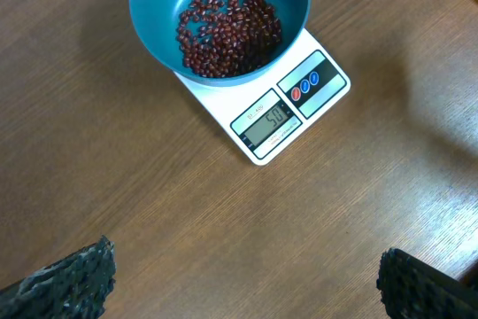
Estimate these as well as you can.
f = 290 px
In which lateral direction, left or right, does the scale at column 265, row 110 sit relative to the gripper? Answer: right
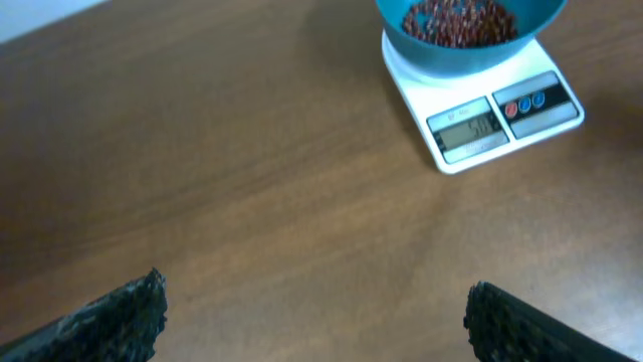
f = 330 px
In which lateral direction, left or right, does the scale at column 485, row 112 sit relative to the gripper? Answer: right
